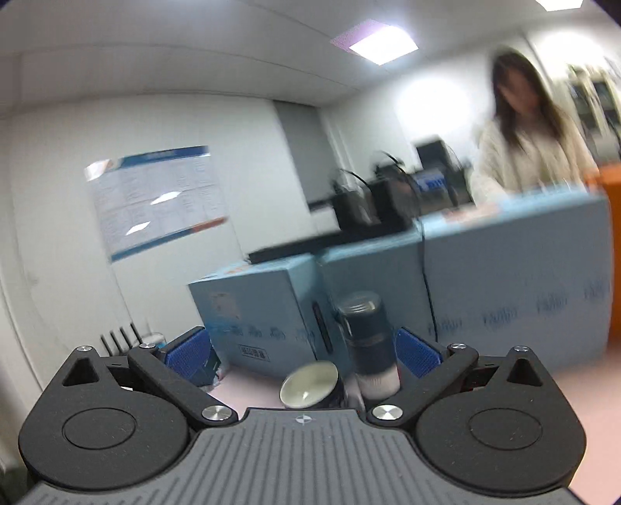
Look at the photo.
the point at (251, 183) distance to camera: 10 ft
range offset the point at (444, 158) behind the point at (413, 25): 4 ft
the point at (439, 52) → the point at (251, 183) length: 10 ft
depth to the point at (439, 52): 9 ft
